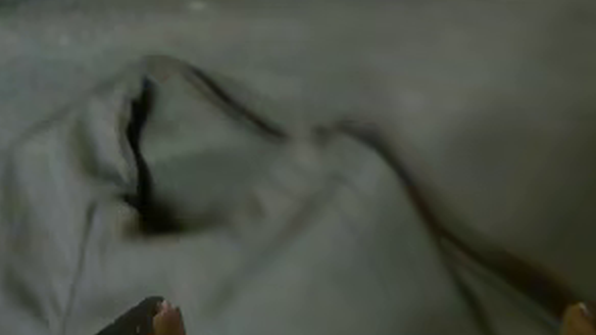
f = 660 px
Q: Range to pixel <572, 166>? In mm, please. A rough figure will do. Say it as you would aloud.
A: One hundred fifty-four millimetres.
Q: Which sits further from the lens, pixel <58, 66> or pixel <529, 227>?
A: Pixel <58, 66>.
Q: What's the as-the-crow-flies distance from pixel <264, 229> to pixel <529, 227>? In mm, please. A rough figure will do. Say it as you would aloud.
A: Seventy-two millimetres.
Q: I want to know how far pixel <368, 215> is from the camera. In mm, please. A rough figure will do. Say it as you would aloud.
A: One hundred seventy-six millimetres.
Q: How far into the scene is pixel <372, 92>, counting from the camera? In mm, please. A rough figure will do. Say it as you would aloud.
A: One hundred seventy-two millimetres.
Q: In this picture, how far from the camera is pixel <292, 307>? In mm, please. A rough figure will do. Say it as you would aloud.
A: One hundred eighty-eight millimetres.
